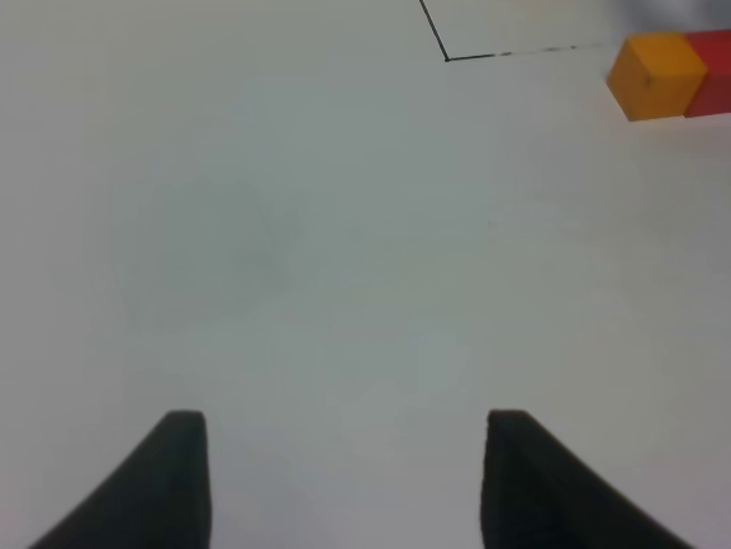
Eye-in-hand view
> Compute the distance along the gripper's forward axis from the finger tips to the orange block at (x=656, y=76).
about 39.3 cm
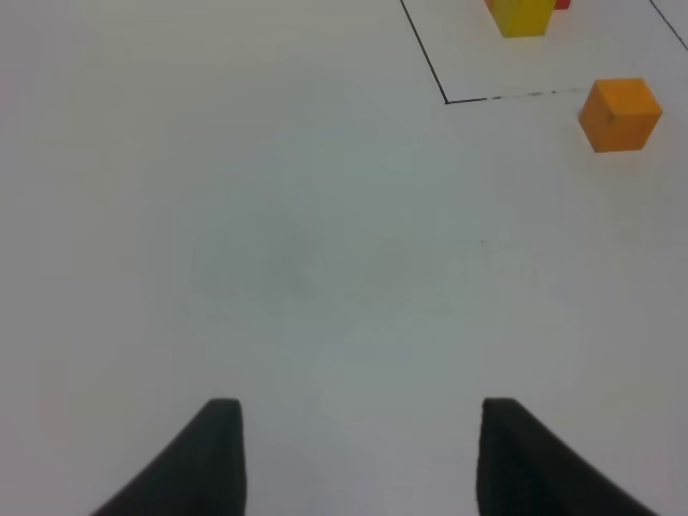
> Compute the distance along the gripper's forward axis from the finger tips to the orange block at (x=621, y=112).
about 39.6 cm
